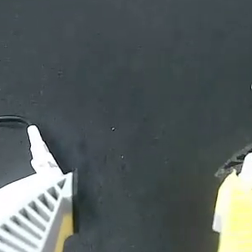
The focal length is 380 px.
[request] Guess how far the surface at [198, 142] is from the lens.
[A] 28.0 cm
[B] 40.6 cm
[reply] A
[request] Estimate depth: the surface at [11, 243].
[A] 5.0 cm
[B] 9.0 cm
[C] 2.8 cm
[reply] B
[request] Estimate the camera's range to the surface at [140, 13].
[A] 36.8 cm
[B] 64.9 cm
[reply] A
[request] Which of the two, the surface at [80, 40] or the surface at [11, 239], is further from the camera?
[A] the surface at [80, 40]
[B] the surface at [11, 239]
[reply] A
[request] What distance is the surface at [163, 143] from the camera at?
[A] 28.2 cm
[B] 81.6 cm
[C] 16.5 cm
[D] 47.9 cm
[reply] A
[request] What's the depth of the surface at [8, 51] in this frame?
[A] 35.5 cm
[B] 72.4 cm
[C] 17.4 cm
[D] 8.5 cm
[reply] A
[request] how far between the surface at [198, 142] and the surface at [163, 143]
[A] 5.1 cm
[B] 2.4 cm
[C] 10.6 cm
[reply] B
